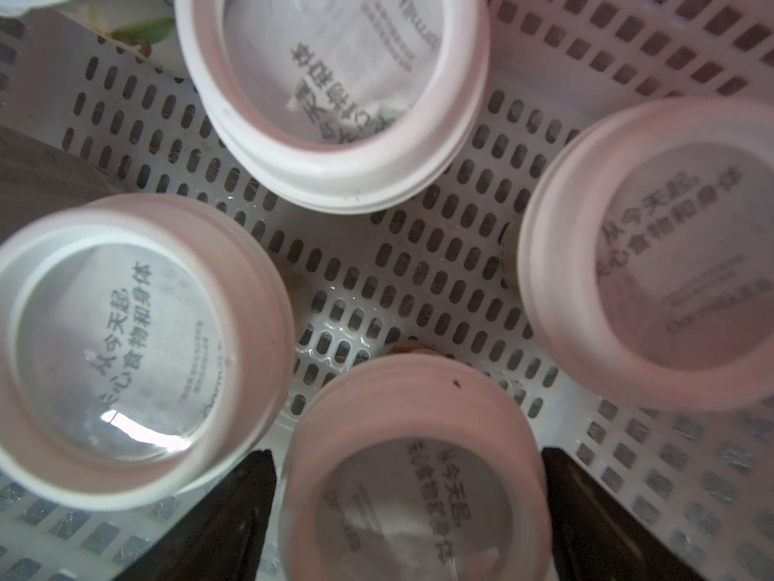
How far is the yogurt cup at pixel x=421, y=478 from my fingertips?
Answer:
From the end effector fingertips to the yogurt cup at pixel x=421, y=478 it is 16 millimeters.
